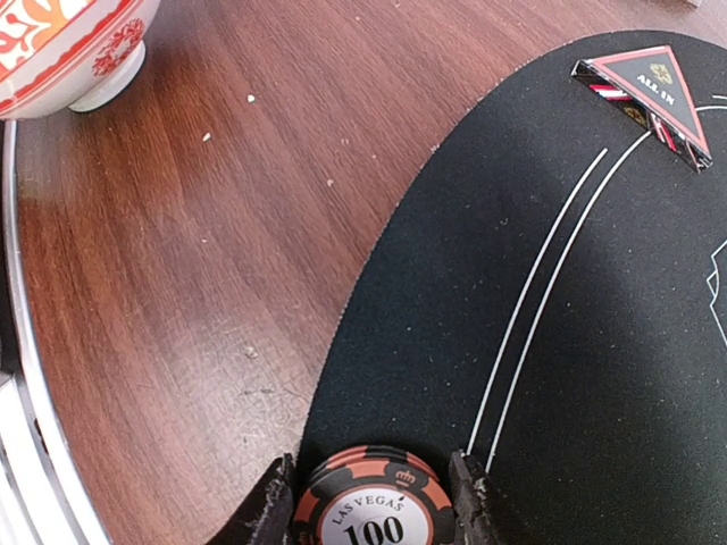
Which one is more in the foreground, pixel (326, 510) or pixel (219, 348)?
Answer:
pixel (326, 510)
Which one is more in the foreground, pixel (498, 157) or pixel (451, 513)?
Answer:
pixel (451, 513)
Find the depth of pixel (610, 380). A rough figure will do. Write numbers in words.
Answer:
ten centimetres
Compute the depth of pixel (153, 488) in camera coordinates. A rough figure will do. Write numbers in words.
Answer:
ten centimetres
From this vantage point, how far off is pixel (347, 228)? A rough figure will do. Write numbers in words.
Answer:
twelve centimetres
